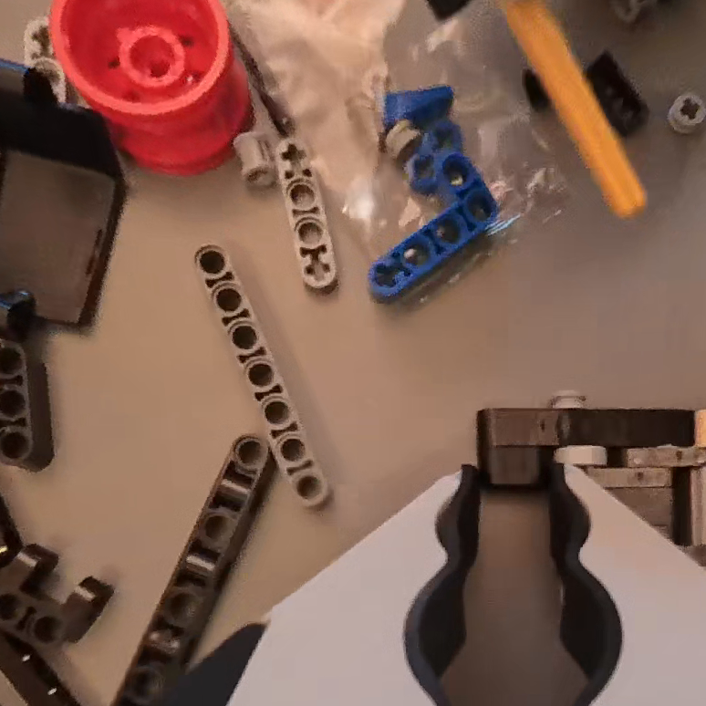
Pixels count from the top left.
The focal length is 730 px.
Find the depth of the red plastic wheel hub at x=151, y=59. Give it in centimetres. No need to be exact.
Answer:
~17 centimetres
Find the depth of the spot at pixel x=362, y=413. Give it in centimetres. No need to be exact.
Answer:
~16 centimetres
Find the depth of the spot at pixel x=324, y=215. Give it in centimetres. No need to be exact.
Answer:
~17 centimetres
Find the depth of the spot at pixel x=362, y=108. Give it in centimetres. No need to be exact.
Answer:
~17 centimetres
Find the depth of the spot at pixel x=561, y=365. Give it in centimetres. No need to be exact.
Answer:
~16 centimetres
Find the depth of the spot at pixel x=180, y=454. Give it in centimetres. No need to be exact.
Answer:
~16 centimetres
